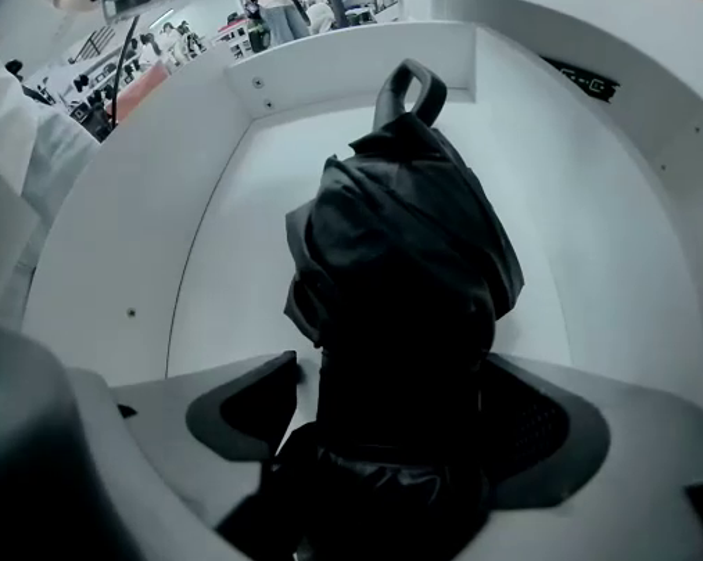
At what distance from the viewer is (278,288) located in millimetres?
155

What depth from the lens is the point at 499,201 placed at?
128 mm

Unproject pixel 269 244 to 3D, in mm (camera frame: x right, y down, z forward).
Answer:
(-68, -29, 171)

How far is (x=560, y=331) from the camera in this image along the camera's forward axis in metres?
0.091

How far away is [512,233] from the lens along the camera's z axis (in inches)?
4.69

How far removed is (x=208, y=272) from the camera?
184 mm

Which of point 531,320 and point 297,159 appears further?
point 297,159

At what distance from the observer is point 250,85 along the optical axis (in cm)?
20.3

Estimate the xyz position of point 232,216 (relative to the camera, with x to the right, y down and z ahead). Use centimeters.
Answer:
(-12.2, -6.1, 19.7)

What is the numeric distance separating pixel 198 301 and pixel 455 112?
323mm

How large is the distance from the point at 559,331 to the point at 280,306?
7.34 inches

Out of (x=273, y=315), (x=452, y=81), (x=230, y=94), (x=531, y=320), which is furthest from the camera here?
(x=230, y=94)

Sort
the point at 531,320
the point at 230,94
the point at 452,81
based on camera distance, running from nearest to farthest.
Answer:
the point at 531,320 < the point at 452,81 < the point at 230,94

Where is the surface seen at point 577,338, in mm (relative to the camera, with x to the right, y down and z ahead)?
(125, 38, 77)

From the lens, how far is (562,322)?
9.1 centimetres

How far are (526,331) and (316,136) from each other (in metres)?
0.264

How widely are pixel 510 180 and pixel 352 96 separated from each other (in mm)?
223

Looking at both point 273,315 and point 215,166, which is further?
point 215,166

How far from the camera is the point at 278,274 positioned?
0.159 meters

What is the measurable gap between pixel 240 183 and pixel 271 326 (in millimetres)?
167

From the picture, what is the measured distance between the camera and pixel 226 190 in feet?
0.709

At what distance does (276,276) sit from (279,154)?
14.8 cm

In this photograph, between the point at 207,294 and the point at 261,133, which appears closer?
the point at 207,294
